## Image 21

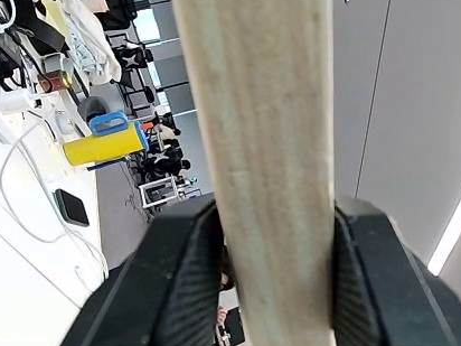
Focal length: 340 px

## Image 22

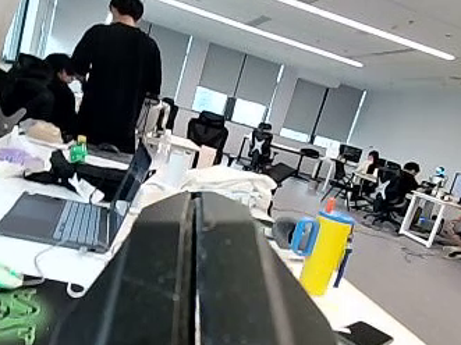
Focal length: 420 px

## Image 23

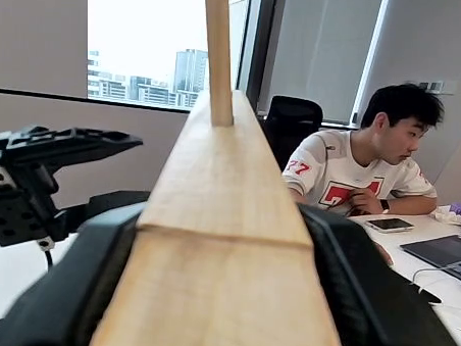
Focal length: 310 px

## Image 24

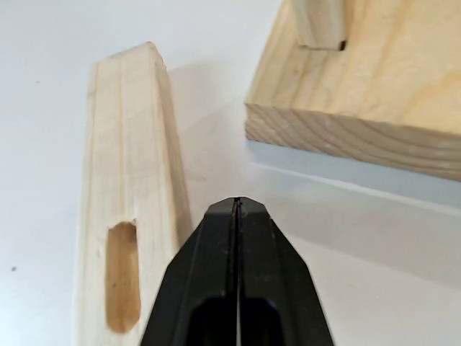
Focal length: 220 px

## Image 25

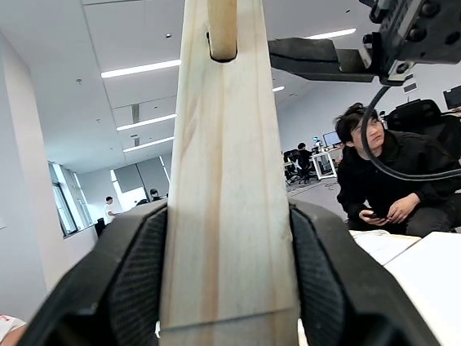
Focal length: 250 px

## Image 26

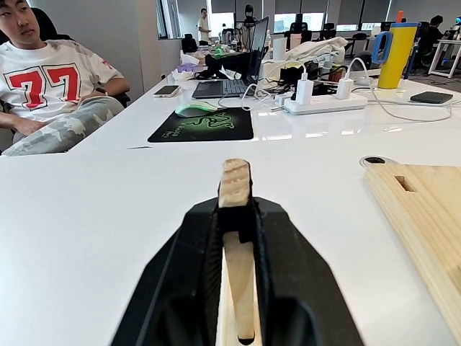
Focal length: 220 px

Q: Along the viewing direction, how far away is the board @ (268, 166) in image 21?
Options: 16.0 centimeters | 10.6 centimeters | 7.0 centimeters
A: 7.0 centimeters
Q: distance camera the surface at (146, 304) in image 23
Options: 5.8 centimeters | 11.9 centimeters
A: 5.8 centimeters
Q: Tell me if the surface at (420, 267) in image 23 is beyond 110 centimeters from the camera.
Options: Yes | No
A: No
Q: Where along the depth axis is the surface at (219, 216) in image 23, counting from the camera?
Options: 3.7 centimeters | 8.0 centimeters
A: 8.0 centimeters
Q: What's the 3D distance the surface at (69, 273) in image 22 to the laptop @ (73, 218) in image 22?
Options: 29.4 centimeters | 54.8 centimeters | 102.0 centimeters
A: 29.4 centimeters
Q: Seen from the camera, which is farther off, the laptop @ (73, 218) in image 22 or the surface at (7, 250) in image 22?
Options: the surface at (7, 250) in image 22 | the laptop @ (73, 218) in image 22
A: the laptop @ (73, 218) in image 22
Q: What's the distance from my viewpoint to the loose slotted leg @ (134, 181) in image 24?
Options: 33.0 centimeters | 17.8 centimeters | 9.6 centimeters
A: 9.6 centimeters
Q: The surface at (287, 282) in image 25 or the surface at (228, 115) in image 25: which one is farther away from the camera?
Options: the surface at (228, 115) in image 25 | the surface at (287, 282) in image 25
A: the surface at (228, 115) in image 25
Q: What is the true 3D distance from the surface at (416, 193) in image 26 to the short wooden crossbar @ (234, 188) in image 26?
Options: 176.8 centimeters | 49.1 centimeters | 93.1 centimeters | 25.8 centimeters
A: 25.8 centimeters
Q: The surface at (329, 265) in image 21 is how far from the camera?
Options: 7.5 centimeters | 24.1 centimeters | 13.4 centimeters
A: 7.5 centimeters
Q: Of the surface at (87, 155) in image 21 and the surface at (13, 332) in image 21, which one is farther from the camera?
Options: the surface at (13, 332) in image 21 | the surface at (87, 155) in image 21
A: the surface at (87, 155) in image 21
